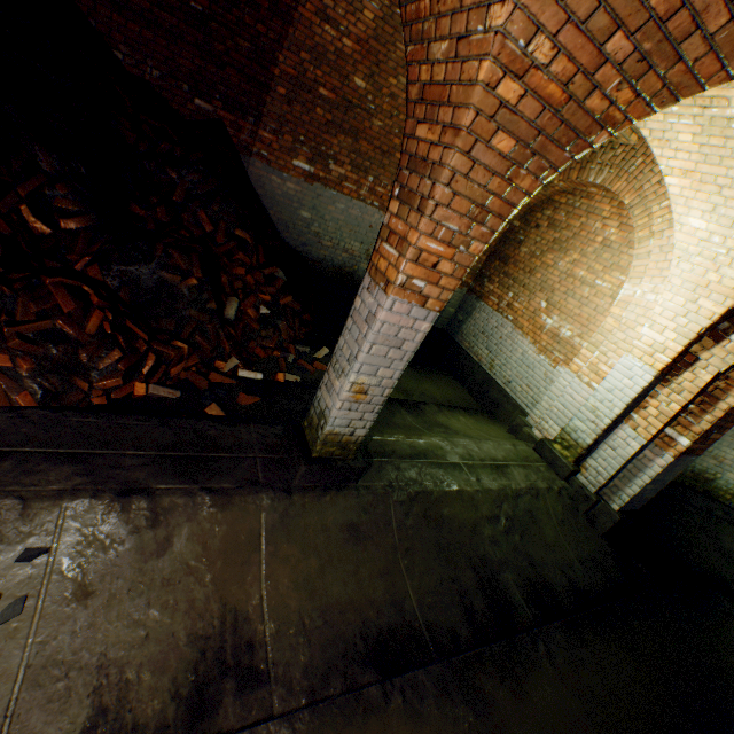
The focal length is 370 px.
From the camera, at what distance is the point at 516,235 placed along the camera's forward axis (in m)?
7.36

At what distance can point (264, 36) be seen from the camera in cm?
495

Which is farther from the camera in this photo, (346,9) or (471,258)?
(346,9)

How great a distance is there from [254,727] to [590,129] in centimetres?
393

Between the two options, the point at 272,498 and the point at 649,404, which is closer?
the point at 272,498

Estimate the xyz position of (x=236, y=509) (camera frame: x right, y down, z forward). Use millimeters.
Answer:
(-993, 1089, 2799)

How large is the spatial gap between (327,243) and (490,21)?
19.3 ft

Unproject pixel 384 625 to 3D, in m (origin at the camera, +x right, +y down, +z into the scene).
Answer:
(0.14, 2.00, 2.83)

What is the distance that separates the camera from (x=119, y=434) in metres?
2.86

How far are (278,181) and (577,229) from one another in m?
5.21

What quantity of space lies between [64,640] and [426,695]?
93.4 inches

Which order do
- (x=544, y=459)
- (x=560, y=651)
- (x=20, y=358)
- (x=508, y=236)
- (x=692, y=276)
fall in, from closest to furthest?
(x=20, y=358)
(x=560, y=651)
(x=692, y=276)
(x=544, y=459)
(x=508, y=236)

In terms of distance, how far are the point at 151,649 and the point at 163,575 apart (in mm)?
392

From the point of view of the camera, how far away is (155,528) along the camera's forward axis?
2.49m

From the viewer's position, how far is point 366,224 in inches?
288

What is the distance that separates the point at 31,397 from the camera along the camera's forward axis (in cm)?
278

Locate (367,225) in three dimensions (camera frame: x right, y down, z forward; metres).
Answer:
(0.01, -2.83, 7.34)

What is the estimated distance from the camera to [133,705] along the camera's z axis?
1940 millimetres

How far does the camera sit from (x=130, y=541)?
2.39 meters

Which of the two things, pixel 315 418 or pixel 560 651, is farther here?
pixel 560 651

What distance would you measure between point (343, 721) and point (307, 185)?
274 inches

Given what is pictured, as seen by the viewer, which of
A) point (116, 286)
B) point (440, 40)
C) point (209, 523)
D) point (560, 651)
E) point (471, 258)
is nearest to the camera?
point (440, 40)

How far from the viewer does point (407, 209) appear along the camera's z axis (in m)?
2.38
